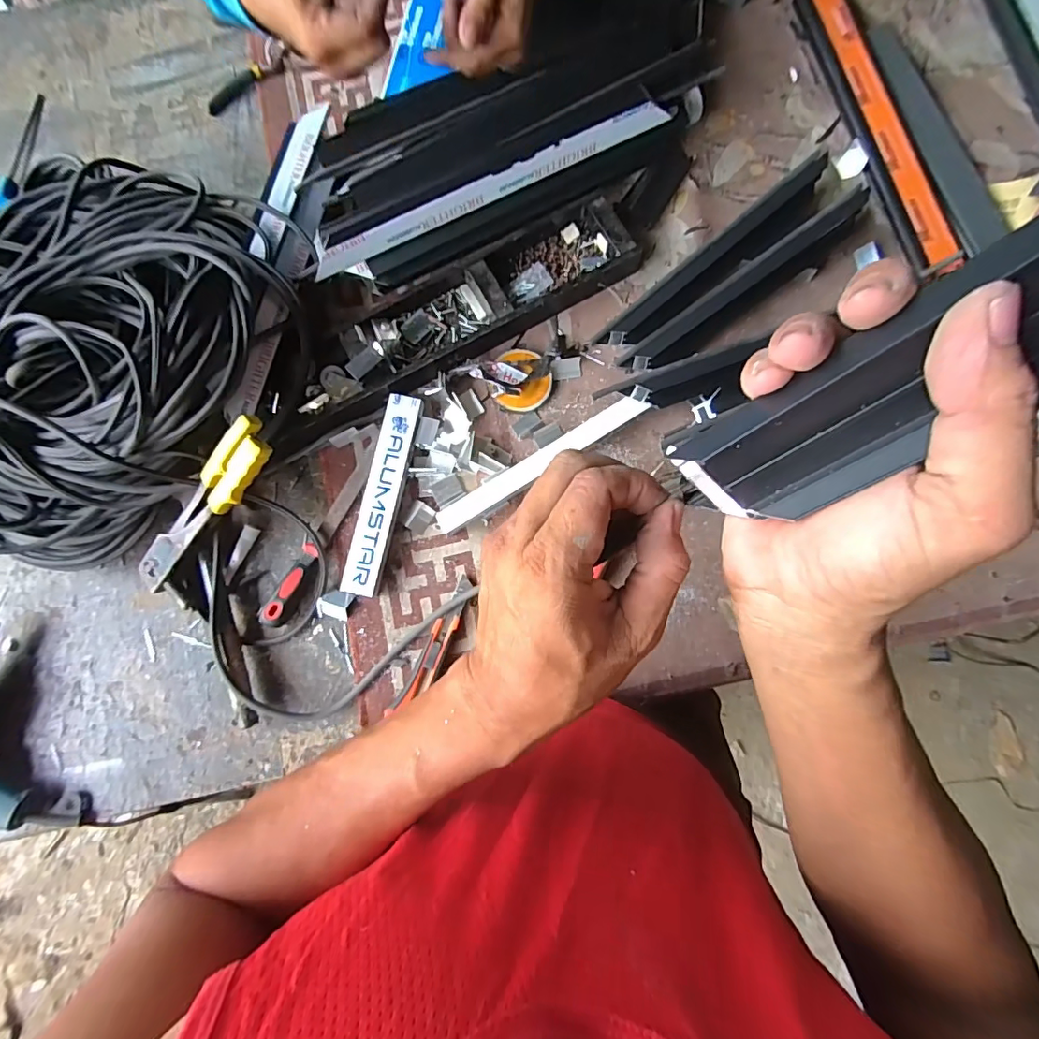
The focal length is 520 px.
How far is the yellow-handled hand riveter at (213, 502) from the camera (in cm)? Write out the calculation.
Opposite edges: (262, 422), (151, 592)
Actual size ≈ 23.4 cm
Size in the image = sqrt((262 - 151)^2 + (592 - 422)^2) = 203 px
Depth = focal length * actual size / size in the image = 520 * 23.4 / 203 = 59.9 cm
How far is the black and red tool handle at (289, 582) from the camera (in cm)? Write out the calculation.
Opposite edges: (316, 545), (263, 625)
Actual size ≈ 11.5 cm
Size in the image = sqrt((316 - 263)^2 + (625 - 545)^2) = 96 px
Depth = focal length * actual size / size in the image = 520 * 11.5 / 96 = 62.3 cm
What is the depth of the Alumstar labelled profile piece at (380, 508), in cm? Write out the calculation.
Opposite edges: (408, 396), (355, 597)
Actual size ≈ 25.3 cm
Size in the image = sqrt((408 - 355)^2 + (597 - 396)^2) = 208 px
Depth = focal length * actual size / size in the image = 520 * 25.3 / 208 = 63.2 cm
